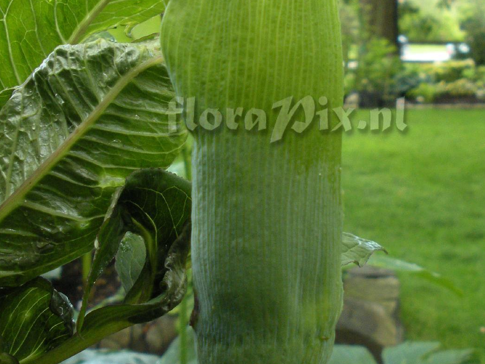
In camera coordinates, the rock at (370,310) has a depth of 1.77 m.
